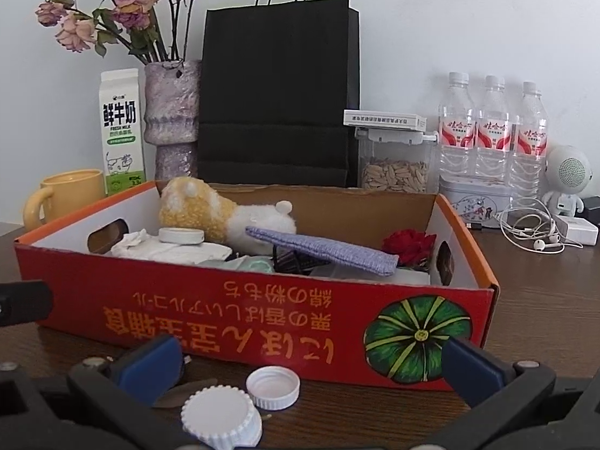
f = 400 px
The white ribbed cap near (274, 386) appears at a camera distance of 0.216 meters.
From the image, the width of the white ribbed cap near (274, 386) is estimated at 0.030 meters.
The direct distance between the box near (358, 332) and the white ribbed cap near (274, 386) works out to 0.057 meters.
